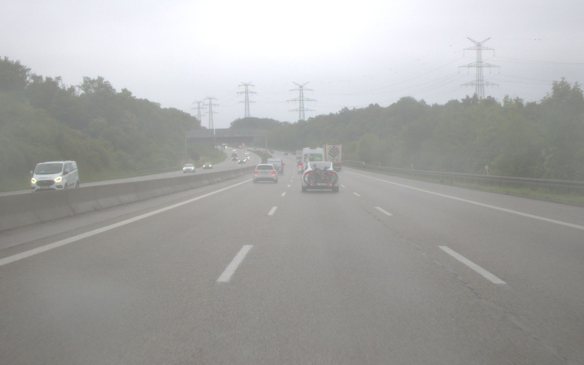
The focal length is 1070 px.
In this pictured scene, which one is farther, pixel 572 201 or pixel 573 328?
pixel 572 201

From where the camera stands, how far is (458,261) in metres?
16.2

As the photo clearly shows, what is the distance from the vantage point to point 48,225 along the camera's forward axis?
25404mm

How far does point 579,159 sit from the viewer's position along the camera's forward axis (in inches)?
2238

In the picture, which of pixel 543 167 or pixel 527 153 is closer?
pixel 543 167

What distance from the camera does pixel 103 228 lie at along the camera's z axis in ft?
80.0

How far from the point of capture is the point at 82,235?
21868 millimetres

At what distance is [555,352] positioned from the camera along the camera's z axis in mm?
8695

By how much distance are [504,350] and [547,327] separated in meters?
1.34

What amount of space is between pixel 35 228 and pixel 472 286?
13.8m

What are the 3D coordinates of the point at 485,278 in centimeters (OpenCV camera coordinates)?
(257, 127, 1420)

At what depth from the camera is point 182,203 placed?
37516mm

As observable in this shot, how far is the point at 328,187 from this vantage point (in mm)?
52184

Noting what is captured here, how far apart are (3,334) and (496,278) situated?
7.00 m

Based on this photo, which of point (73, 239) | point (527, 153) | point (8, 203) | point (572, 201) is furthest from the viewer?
point (527, 153)

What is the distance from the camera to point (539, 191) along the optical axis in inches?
1843

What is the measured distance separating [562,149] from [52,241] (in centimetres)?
4763

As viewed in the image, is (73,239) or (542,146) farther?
(542,146)

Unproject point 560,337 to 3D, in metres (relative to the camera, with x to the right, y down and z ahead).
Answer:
(2.36, 1.35, 9.39)

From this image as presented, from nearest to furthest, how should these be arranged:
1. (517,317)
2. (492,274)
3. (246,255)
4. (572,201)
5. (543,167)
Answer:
(517,317) < (492,274) < (246,255) < (572,201) < (543,167)

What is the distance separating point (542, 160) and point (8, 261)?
51326 mm

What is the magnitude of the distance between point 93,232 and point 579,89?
135 feet

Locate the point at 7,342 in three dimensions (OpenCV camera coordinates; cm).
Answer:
(-244, 136, 915)
